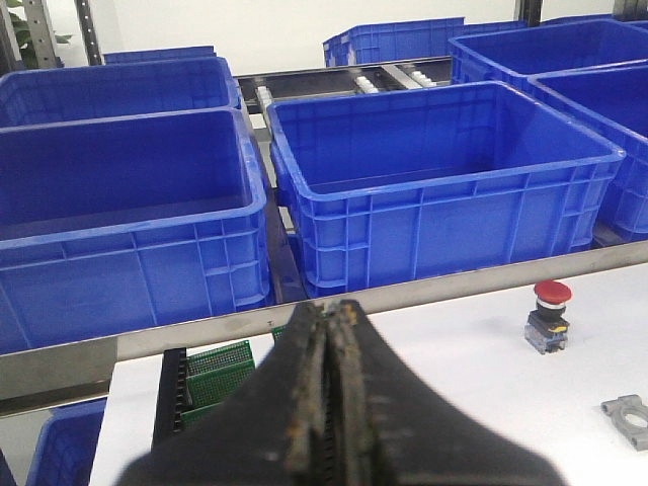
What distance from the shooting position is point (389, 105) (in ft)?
2.77

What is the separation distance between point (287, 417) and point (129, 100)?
3.528 ft

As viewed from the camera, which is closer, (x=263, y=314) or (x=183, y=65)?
(x=263, y=314)

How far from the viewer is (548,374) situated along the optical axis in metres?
0.54

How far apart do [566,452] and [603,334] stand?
19.3cm

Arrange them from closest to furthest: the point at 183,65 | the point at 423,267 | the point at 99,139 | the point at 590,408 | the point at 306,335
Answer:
the point at 306,335
the point at 590,408
the point at 423,267
the point at 99,139
the point at 183,65

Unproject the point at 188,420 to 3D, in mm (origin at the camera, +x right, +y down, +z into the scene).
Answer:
(-107, 158, 395)

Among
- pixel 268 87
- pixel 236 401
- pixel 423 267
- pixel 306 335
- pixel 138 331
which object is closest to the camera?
pixel 236 401

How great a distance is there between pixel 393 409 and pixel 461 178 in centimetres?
54.7

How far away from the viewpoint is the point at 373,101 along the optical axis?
0.83m

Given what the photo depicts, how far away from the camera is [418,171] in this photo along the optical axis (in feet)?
3.02

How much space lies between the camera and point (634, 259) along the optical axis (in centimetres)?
72.6

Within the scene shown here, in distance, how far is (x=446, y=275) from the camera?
0.66 m

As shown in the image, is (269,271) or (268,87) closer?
(269,271)

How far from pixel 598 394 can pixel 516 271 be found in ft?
0.68

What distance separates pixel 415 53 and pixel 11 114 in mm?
1326

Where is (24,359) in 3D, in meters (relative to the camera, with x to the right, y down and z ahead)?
(-0.340, 0.158, 0.567)

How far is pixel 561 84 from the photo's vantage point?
90.3 cm

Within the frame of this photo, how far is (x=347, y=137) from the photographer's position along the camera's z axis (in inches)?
33.65

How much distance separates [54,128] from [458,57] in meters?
0.82

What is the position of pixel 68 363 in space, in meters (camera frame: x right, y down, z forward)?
(-0.299, 0.167, 0.584)

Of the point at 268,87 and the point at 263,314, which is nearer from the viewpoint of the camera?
the point at 263,314

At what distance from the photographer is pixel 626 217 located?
0.72 m
